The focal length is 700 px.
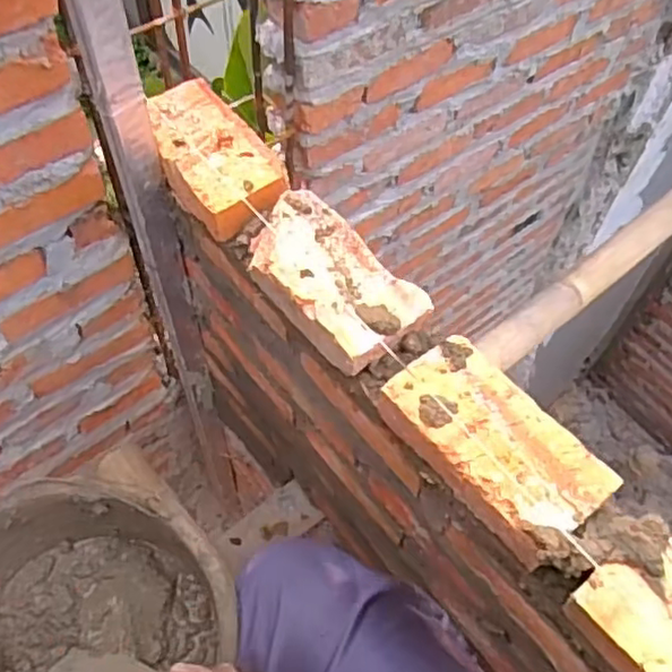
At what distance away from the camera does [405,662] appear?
0.529 meters

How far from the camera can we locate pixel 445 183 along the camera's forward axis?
121.8cm

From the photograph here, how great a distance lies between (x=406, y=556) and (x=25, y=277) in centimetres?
47.3

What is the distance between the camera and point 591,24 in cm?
115.3

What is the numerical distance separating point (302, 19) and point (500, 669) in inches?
26.30

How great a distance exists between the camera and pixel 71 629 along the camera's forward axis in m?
0.678

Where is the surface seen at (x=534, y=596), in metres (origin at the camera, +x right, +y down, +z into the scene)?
(0.136, 0.178, 0.480)

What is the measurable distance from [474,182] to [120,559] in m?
0.917

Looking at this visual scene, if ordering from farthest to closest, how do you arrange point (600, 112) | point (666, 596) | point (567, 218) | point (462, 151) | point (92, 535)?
point (567, 218)
point (600, 112)
point (462, 151)
point (92, 535)
point (666, 596)

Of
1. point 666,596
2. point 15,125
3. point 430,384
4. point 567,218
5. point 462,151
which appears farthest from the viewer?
point 567,218

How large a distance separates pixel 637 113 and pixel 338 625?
142.1cm

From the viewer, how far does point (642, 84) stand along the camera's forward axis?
1476 mm

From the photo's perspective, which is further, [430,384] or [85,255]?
[85,255]

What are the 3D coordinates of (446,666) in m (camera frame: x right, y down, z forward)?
(0.084, 0.253, 0.537)

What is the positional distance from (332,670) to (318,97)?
61.7 centimetres

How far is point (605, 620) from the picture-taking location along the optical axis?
423 mm

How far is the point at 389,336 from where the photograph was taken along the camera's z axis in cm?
52.0

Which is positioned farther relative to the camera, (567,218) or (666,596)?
(567,218)

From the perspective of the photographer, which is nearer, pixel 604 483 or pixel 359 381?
pixel 604 483

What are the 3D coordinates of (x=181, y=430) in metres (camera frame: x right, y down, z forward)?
(-0.262, 0.161, 1.194)

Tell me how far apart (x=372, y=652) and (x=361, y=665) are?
1.5 cm

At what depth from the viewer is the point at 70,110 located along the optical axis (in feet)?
2.023

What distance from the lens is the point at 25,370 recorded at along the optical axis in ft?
2.684
